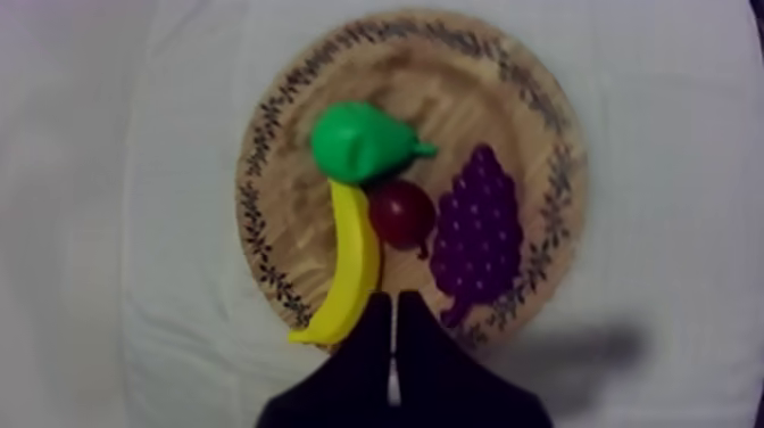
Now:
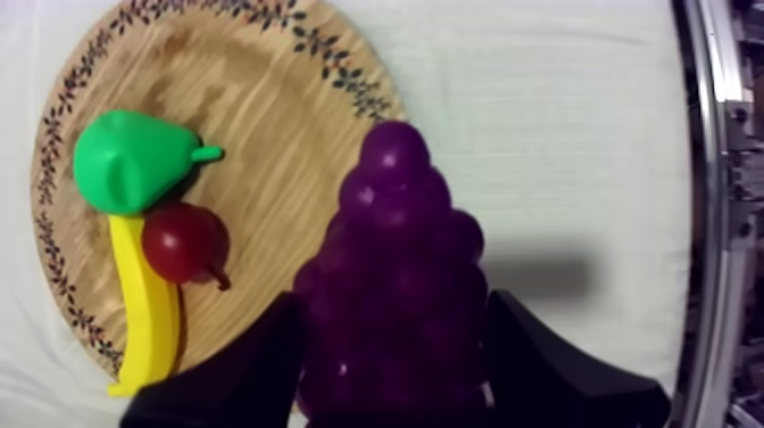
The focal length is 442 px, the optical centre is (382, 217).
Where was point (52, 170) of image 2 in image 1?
[266, 147]
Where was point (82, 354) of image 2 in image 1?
[260, 309]
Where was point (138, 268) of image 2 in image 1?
[358, 227]
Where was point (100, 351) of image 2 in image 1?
[286, 304]
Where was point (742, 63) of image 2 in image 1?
out of view
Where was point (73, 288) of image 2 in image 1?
[269, 248]
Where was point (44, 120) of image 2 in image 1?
[262, 106]
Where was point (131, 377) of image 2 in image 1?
[326, 321]
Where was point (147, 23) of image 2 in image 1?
[373, 43]
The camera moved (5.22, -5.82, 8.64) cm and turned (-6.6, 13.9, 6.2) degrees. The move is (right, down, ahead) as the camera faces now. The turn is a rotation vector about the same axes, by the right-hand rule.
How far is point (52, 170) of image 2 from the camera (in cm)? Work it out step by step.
In image 1: (266, 147)
Lens distortion: too large to triangulate
Estimated depth ~ 29.1 cm
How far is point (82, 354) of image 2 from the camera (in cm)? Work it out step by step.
In image 1: (260, 309)
Lens distortion: too large to triangulate
Estimated depth ~ 31.5 cm
